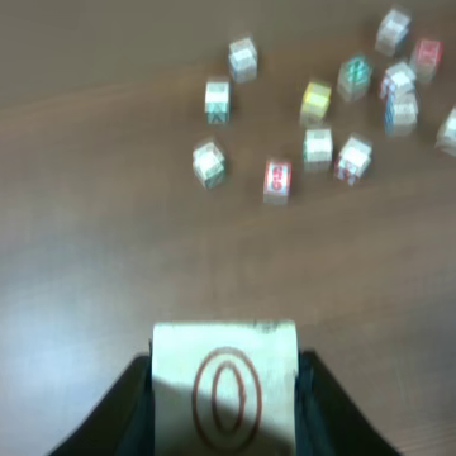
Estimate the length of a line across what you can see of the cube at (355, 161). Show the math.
Real size ≈ 3.6 cm
Endpoints: (339, 153), (366, 167)
Apparent size = sqrt((366 - 339)^2 + (167 - 153)^2) = 30 px
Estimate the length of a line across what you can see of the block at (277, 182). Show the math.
Real size ≈ 5.2 cm
Endpoints: (275, 203), (279, 162)
Apparent size = sqrt((279 - 275)^2 + (203 - 162)^2) = 41 px
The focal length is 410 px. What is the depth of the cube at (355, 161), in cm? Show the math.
Depth = focal length * real size / apparent size = 410 * 3.6 / 30 = 49.2 cm
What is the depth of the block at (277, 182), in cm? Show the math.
Depth = focal length * real size / apparent size = 410 * 5.2 / 41 = 52.0 cm
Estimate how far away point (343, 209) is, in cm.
50.3
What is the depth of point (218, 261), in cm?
49.0
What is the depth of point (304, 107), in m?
0.523
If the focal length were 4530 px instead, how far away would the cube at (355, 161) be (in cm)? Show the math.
Depth = focal length * real size / apparent size = 4530 * 3.6 / 30 = 543.6 cm
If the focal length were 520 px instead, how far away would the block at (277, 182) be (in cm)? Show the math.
Depth = focal length * real size / apparent size = 520 * 5.2 / 41 = 66.0 cm
